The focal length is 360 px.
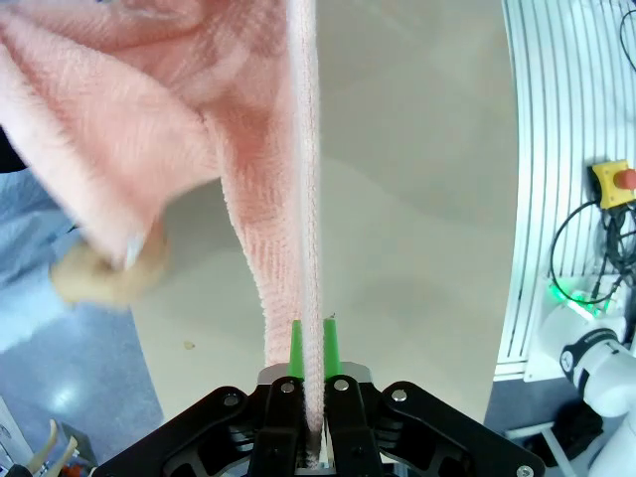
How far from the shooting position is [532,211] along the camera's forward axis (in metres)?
0.581

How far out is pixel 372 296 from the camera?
49.5cm

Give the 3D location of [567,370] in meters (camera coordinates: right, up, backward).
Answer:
(0.457, -0.229, -0.515)

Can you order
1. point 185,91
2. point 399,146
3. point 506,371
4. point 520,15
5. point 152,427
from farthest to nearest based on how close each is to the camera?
point 152,427 → point 506,371 → point 520,15 → point 399,146 → point 185,91

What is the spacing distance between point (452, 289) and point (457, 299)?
18 mm

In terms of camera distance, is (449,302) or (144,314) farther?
(144,314)

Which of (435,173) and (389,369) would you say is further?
(389,369)

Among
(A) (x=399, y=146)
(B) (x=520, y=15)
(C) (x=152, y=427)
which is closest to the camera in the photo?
(A) (x=399, y=146)

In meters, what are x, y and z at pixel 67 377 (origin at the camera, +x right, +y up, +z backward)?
(-1.640, -0.872, -1.848)

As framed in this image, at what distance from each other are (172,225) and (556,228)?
67.5cm

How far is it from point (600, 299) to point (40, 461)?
3.205m

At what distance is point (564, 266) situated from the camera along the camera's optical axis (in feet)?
1.960

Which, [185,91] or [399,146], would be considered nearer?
[185,91]

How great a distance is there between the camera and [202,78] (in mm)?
397

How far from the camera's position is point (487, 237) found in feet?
1.489

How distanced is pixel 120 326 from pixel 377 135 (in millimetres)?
1738

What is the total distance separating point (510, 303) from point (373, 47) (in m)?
0.532

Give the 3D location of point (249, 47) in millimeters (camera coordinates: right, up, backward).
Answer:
(-83, 245, -397)

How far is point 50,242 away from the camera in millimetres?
370

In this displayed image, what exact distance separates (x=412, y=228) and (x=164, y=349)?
449 millimetres

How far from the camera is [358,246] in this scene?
47.8 cm

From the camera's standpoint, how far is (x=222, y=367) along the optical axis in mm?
558

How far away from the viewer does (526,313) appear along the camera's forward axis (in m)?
0.634
